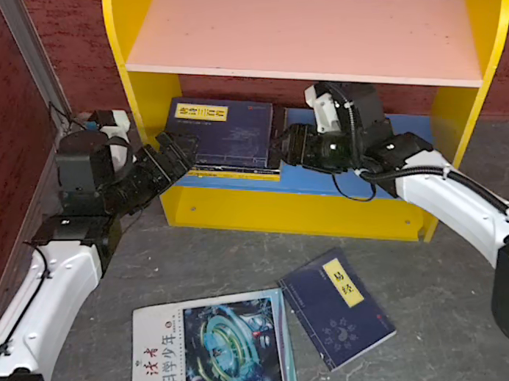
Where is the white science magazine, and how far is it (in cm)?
(203, 354), 88.0 cm
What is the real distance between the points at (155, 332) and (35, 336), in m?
0.45
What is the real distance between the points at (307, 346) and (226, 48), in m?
0.51
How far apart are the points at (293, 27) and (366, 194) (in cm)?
27.5
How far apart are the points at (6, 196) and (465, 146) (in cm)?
86.5
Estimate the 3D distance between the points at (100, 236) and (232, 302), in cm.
37.8
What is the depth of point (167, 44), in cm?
77.4
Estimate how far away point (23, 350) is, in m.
0.46
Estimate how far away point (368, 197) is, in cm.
80.7
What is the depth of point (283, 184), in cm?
94.1
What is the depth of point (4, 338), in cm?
46.4
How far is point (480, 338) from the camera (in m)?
0.91
